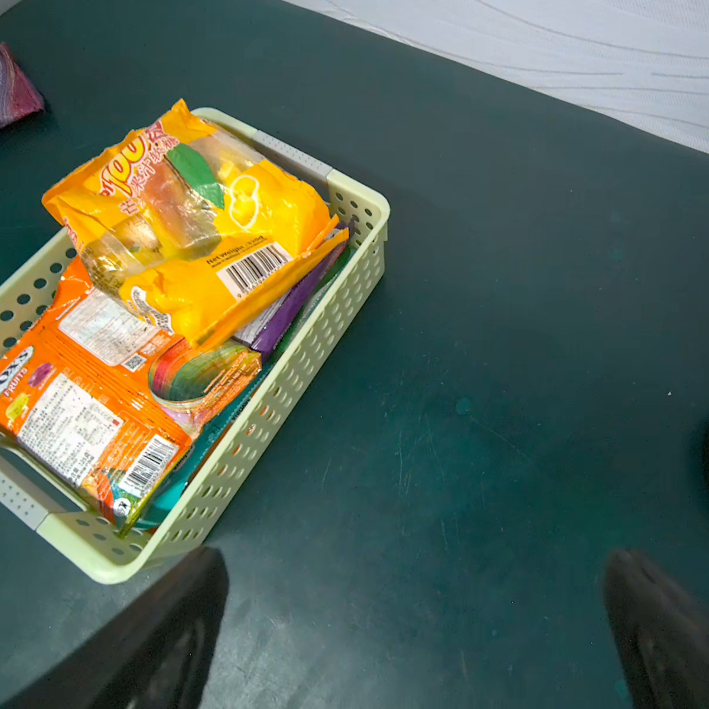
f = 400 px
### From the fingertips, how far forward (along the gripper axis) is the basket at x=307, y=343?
roughly 20.5 centimeters

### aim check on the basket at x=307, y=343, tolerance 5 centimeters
no

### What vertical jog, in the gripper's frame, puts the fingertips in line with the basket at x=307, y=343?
down by 4.3 centimeters

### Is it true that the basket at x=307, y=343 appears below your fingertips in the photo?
no

